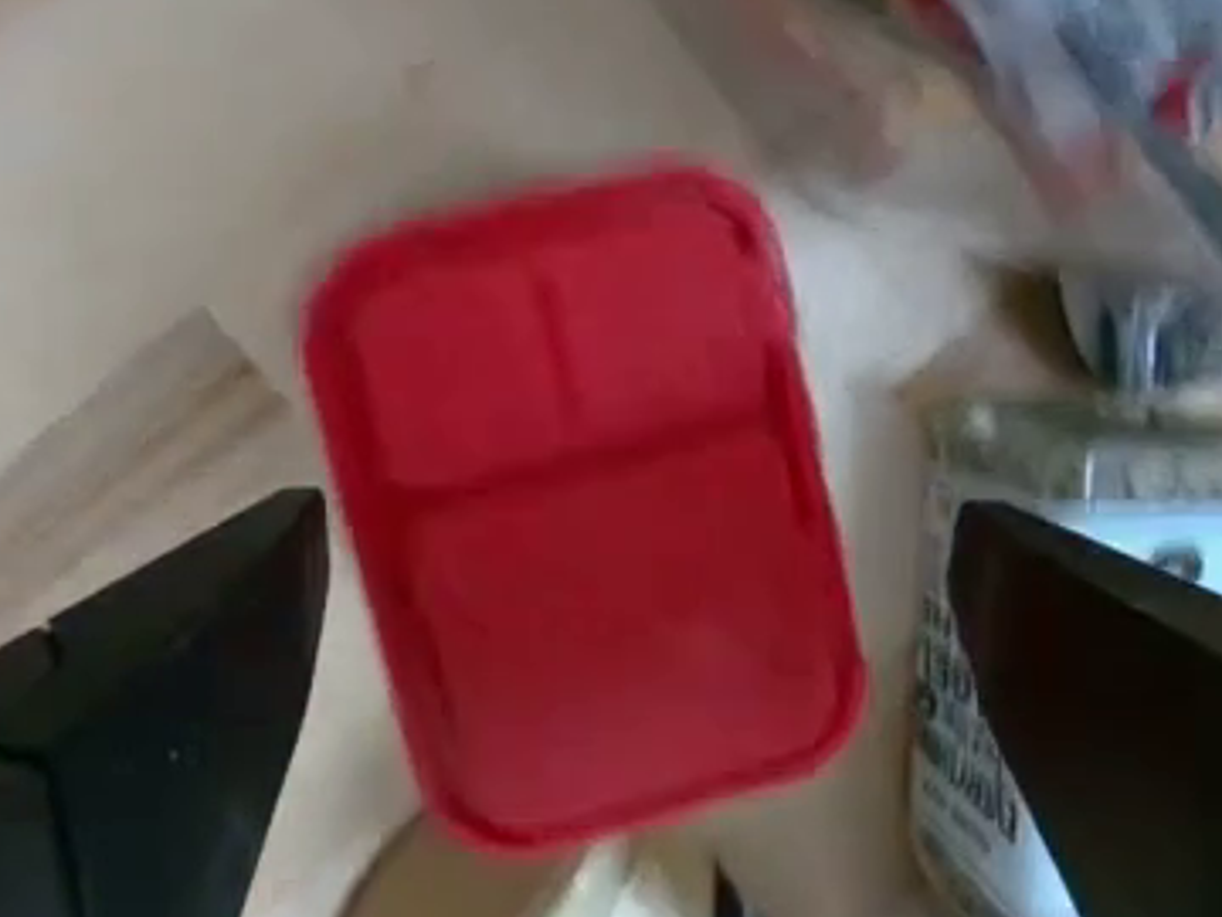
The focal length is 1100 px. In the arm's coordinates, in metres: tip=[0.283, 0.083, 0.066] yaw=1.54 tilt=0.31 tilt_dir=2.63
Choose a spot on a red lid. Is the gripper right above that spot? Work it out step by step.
Red lid: pixel (548, 344)
Going straight down, the gripper lands at: (652, 545)
Offset right in the picture: about -0.011 m
Offset up in the picture: about 0.021 m
Picture right, in the arm's axes = (cos(yaw), sin(yaw)) = (cos(1.54), sin(1.54)) = (0.031, 1.000)
Picture up, in the arm's axes = (-sin(yaw), cos(yaw)) = (-1.000, 0.031)
Move = offset right * picture right + offset up * picture up = -0.011 * (0.031, 1.000) + 0.021 * (-1.000, 0.031) = (-0.021, -0.010) m
New position = tip + move = (0.283, 0.083) + (-0.021, -0.010) = (0.262, 0.073) m
Distance to move = sqrt((-0.021)^2 + (-0.010)^2) = 0.023 m
Lined up (within 0.02 m)? 0.023 >= 0.02, so no
